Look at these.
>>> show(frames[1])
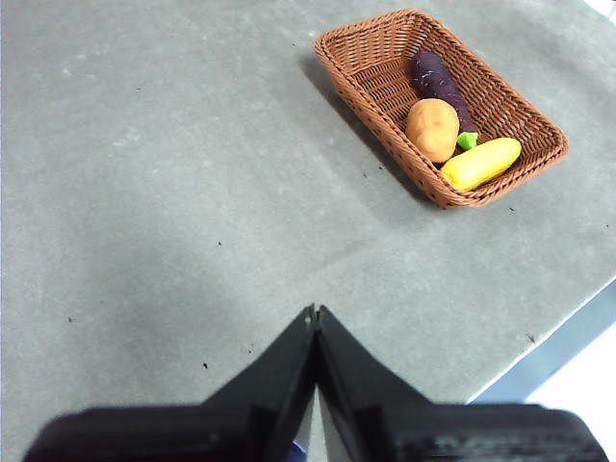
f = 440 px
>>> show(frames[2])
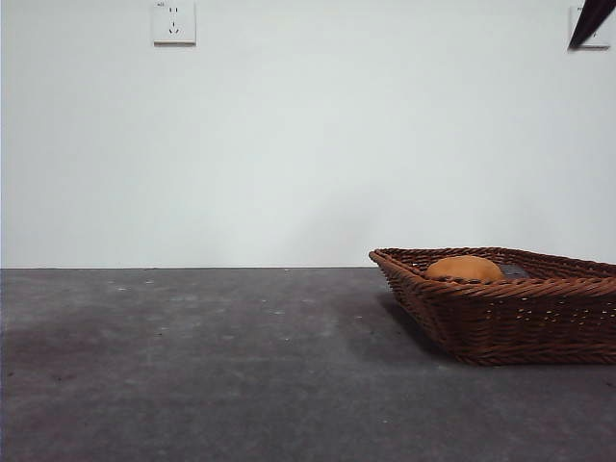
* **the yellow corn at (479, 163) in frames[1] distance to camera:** 47.9 centimeters.
